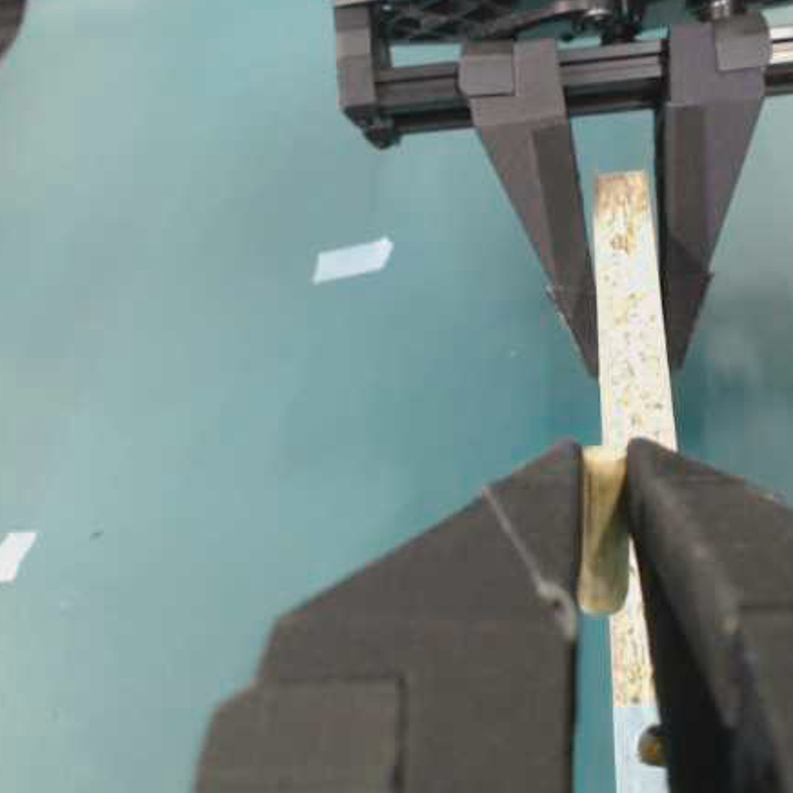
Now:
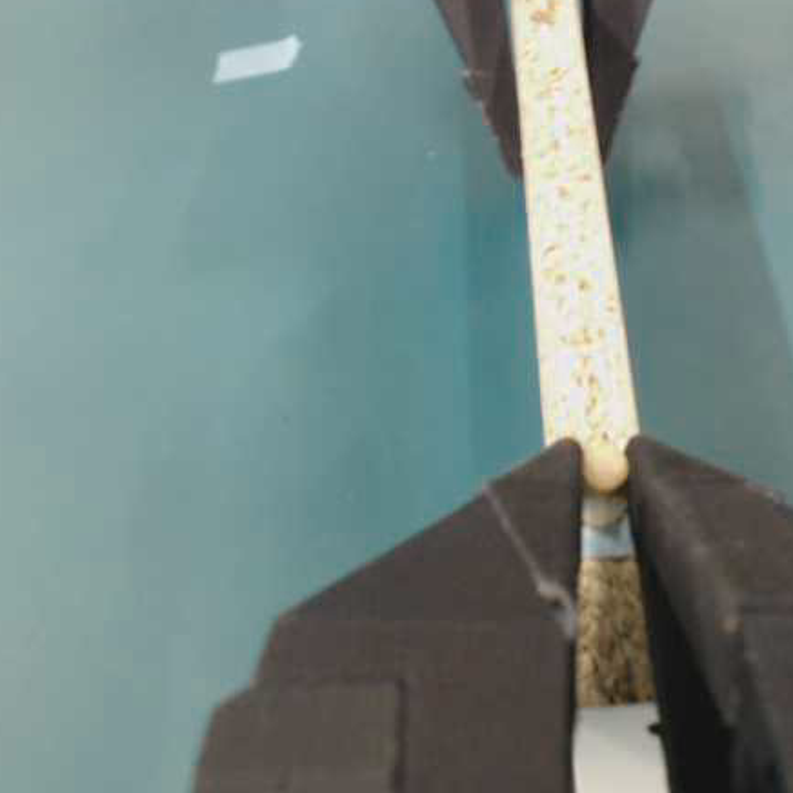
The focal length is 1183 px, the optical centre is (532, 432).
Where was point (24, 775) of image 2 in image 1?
out of view
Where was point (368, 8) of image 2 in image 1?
[460, 215]
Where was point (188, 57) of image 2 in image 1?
[289, 257]
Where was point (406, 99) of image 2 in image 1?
[490, 300]
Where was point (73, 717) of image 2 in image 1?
out of view
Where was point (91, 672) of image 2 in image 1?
out of view
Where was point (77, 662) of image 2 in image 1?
out of view
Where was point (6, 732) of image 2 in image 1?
out of view
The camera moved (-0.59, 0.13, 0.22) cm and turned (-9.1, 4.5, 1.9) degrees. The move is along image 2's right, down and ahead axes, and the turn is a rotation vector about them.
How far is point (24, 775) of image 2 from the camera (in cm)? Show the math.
In image 1: out of view, so can't triangulate
Depth by eye ≈ 21.6 cm
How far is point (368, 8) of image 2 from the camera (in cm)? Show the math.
In image 1: (460, 215)
Lens distortion: small
Corrected for the turn = (460, 215) rotated by (9.1, -4.5, -1.9) degrees = (350, 15)
Parallax in x = 350 - 368 = -18 px
Pixels from centre = 350 - 532 = -182 px
Depth = (focal length × move right - pixels from centre × move ahead) / parallax = (1183 × (-0.59) - (-182) × 0.22) / (-18) = (-697.97 - (-40.04)) / (-18) = -657.93 / (-18) = 36.6 cm
